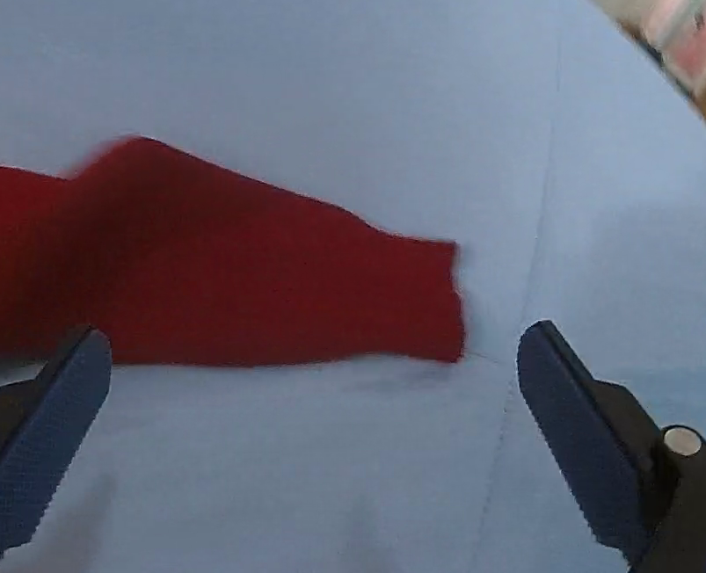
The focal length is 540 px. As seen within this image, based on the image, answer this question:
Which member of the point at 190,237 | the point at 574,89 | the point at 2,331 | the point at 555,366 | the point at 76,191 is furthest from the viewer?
the point at 574,89

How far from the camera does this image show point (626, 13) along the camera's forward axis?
1.698 m

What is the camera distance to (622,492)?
7.5cm

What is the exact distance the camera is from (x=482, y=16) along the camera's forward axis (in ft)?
1.518

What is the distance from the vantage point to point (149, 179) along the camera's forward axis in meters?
0.225

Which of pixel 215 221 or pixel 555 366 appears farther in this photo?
pixel 215 221

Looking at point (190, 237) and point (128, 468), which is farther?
point (190, 237)

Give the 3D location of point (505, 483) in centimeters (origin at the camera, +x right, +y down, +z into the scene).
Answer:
(6.8, 9.0, 22.7)

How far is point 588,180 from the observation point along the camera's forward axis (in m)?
0.365

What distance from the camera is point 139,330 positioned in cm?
20.8

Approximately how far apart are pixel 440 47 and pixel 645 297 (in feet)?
0.824

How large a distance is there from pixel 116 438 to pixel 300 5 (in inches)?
13.34

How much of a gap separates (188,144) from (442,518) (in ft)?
0.728

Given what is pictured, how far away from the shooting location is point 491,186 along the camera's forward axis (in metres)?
0.329

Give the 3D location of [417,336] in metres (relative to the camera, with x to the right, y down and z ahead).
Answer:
(0.029, 0.023, 0.247)

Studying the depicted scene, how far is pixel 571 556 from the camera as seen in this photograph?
0.702 feet

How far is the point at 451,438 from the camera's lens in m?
0.232

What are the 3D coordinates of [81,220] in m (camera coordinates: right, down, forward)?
(-0.112, -0.024, 0.203)

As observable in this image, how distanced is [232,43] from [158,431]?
25.6cm

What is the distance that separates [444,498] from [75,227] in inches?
7.47

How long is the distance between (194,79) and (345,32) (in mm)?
135

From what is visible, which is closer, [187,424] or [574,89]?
[187,424]

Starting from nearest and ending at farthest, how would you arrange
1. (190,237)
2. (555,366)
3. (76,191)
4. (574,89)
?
(555,366) → (76,191) → (190,237) → (574,89)
